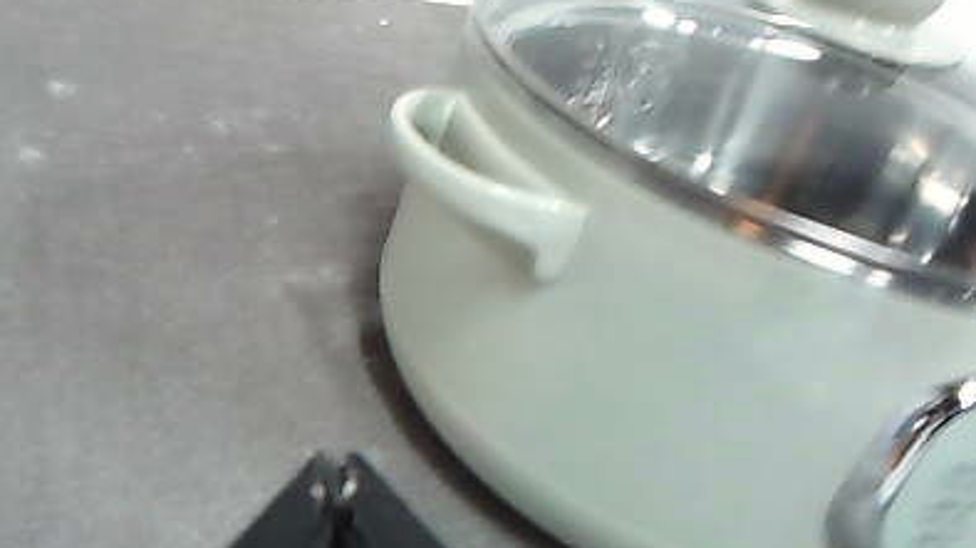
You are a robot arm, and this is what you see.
Starting at the middle of the photo, does the path to the lid located at x=798, y=107 head away from or towards the right border?

towards

Which gripper side, right or left, should face the lid located at x=798, y=107 for a sideways push, as the camera sees it?

right

